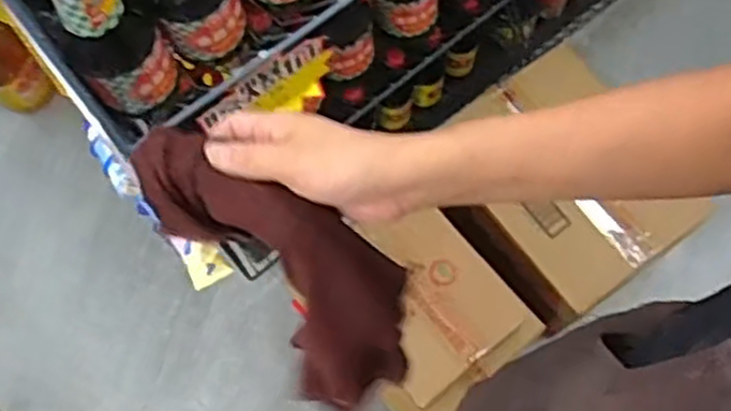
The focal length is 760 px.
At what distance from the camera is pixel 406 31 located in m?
1.09

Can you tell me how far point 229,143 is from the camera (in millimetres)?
442

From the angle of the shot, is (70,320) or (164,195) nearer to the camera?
(164,195)

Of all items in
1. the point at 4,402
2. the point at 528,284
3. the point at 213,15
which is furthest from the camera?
the point at 4,402

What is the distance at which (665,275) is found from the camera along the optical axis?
1.30 meters

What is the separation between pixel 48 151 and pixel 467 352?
902 mm

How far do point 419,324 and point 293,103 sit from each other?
1.472ft

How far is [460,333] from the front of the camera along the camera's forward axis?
3.655 ft

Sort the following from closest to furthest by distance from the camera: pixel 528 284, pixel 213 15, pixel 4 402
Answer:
pixel 213 15 → pixel 528 284 → pixel 4 402

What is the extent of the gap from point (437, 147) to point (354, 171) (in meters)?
0.05

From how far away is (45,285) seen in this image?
1.46 m

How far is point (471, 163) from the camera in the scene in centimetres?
41.5

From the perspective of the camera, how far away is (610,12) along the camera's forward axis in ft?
5.04

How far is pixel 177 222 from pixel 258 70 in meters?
0.30

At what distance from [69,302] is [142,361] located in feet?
0.60

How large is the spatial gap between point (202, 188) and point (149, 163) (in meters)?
0.04

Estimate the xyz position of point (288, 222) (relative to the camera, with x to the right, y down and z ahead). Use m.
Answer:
(-0.044, 0.010, 0.438)

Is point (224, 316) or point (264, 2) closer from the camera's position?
point (264, 2)

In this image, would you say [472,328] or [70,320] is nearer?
[472,328]

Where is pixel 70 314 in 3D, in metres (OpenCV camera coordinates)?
(-0.552, 0.205, 1.444)

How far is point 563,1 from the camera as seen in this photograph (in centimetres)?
136.7

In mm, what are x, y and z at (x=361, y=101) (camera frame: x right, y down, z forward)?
(-5, -155, 1136)

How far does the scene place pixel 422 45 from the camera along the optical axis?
3.818 feet
